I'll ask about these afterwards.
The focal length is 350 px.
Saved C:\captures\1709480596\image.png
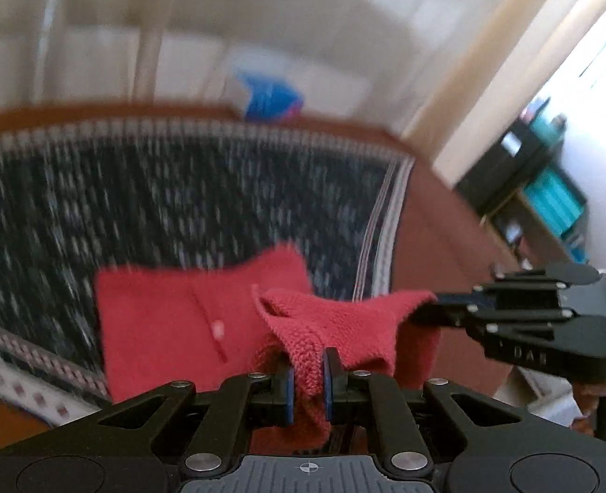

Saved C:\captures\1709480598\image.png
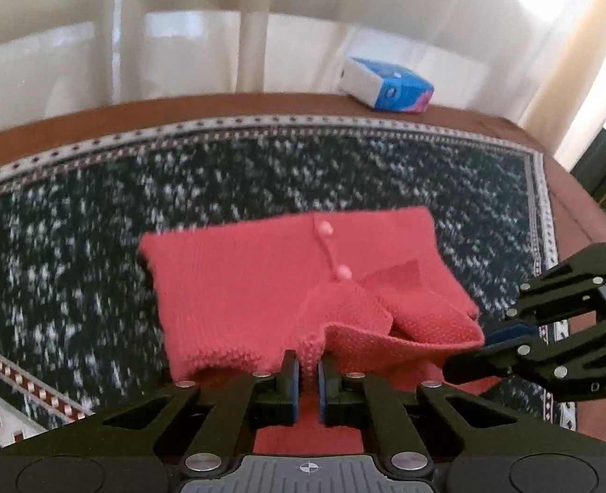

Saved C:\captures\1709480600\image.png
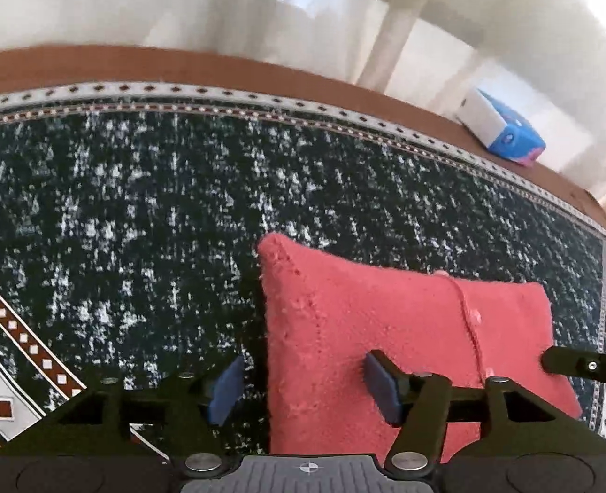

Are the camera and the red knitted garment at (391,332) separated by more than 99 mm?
Yep
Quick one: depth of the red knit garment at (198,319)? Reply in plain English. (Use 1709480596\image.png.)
The red knit garment at (198,319) sits about 301 mm away.
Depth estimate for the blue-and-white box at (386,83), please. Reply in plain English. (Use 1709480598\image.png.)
475 mm or so.
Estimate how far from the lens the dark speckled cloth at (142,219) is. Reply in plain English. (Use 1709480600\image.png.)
I'd estimate 194 mm.
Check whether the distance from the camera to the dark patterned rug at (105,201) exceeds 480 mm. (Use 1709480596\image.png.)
Nope
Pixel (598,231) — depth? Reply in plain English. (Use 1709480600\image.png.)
Close to 513 mm.
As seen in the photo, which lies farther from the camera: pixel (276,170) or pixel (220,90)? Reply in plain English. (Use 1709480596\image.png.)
Pixel (220,90) is farther.
